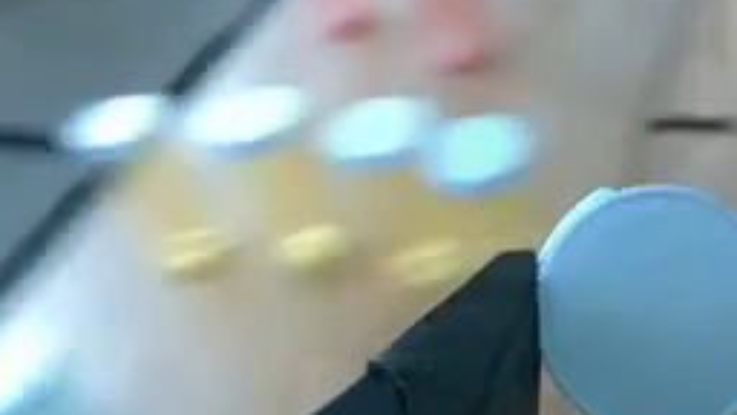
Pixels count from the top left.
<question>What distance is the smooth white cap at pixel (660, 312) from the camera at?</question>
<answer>9.2 cm</answer>
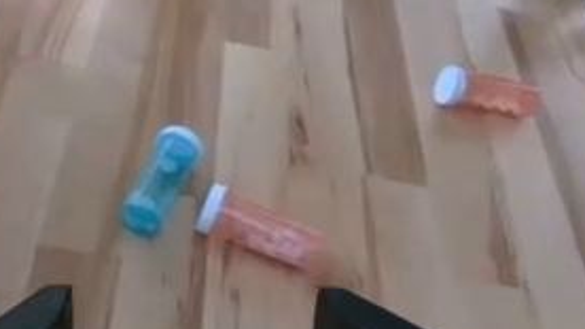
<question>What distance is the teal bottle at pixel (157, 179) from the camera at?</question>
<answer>36.4 cm</answer>
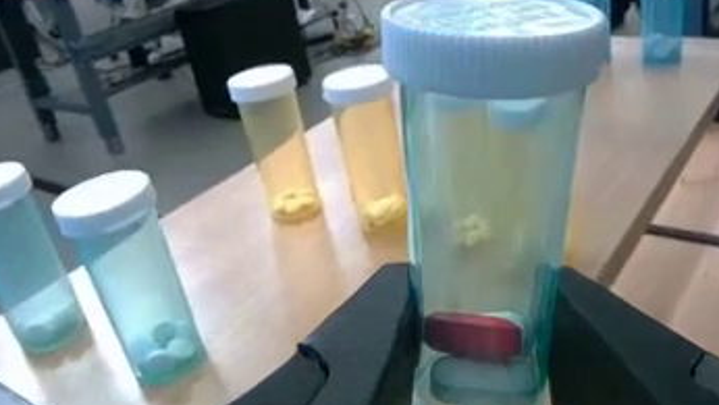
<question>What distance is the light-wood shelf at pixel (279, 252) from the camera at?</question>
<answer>27.0 cm</answer>
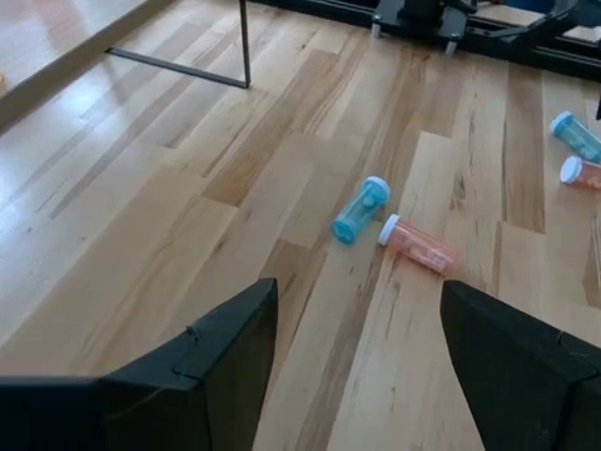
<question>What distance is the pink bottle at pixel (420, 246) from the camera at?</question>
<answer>31.9 cm</answer>
